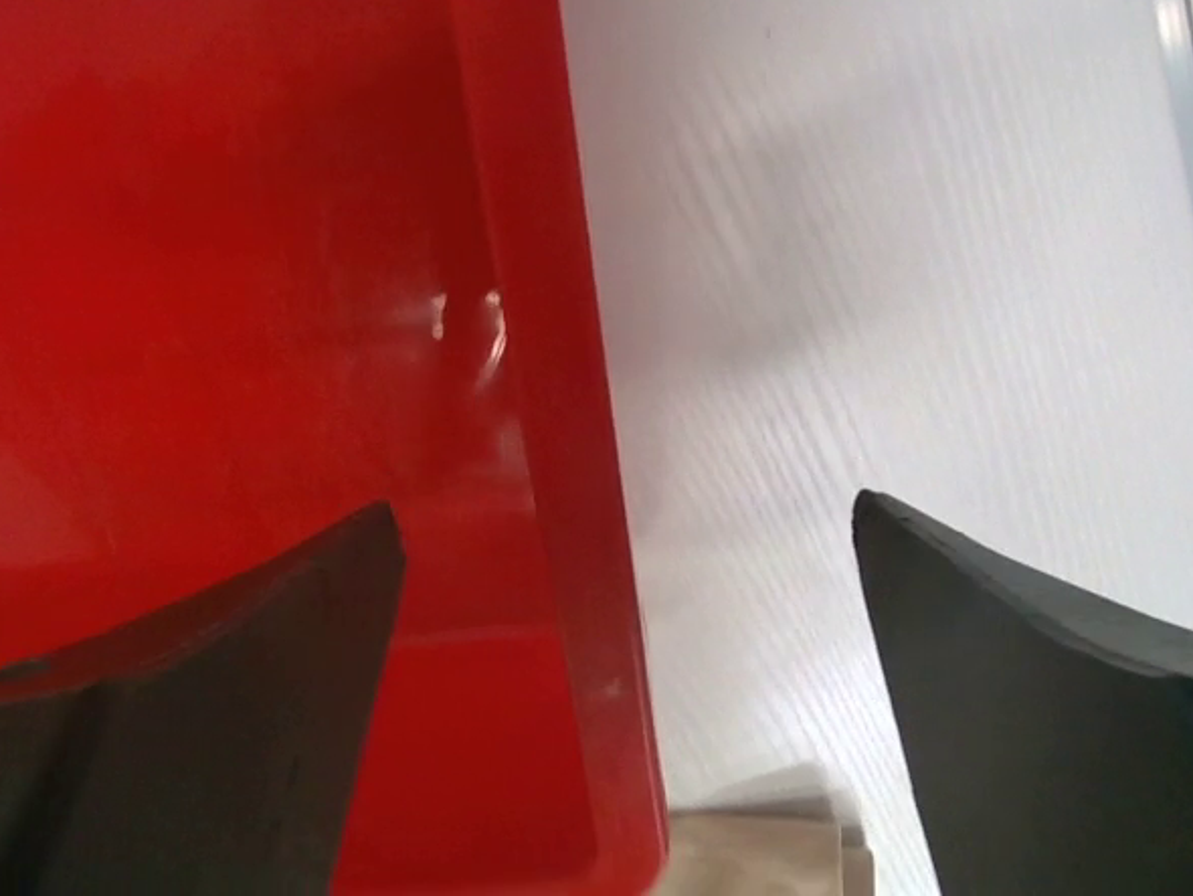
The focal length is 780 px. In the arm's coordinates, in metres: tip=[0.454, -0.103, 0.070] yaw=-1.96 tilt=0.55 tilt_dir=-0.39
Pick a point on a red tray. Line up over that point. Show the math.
Red tray: pixel (290, 278)
Where the gripper would land: (638, 384)
Offset right in the image ≈ -0.098 m
Offset up in the image ≈ 0.034 m
Image right, in the arm's axes = (cos(yaw), sin(yaw)) = (cos(-1.96), sin(-1.96)) = (-0.379, -0.925)
Image up, in the arm's axes = (-sin(yaw), cos(yaw)) = (0.925, -0.379)
Move = offset right × image right + offset up × image up = -0.098 × (-0.379, -0.925) + 0.034 × (0.925, -0.379) = (0.069, 0.078) m
New position = tip + move = (0.454, -0.103) + (0.069, 0.078) = (0.523, -0.025) m
Distance to move = √(0.069² + 0.078²) = 0.104 m
Lined up before the move (within 0.02 m)? 0.104 ≥ 0.02, so no
